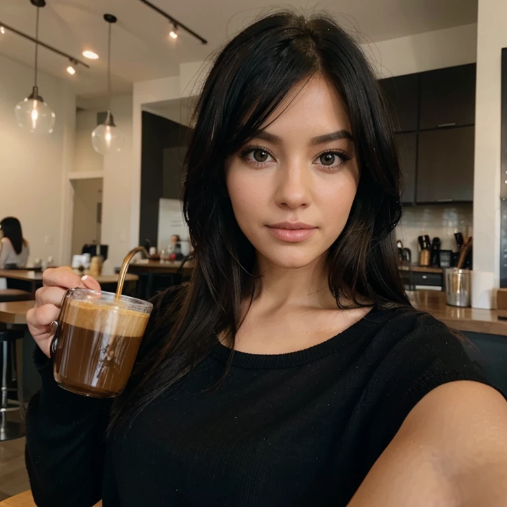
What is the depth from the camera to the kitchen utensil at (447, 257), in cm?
415.2
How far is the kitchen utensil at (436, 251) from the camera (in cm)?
426.2
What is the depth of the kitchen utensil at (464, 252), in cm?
278.3
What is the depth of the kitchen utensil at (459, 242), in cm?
409.4
